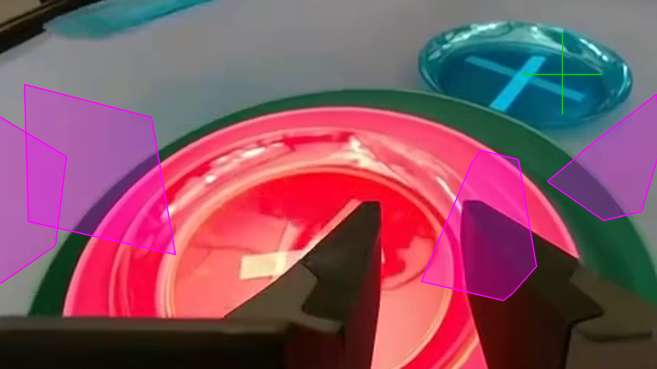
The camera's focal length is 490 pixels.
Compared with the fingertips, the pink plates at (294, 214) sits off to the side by 0.049 meters left.
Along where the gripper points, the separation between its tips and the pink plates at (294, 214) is 0.112 meters.
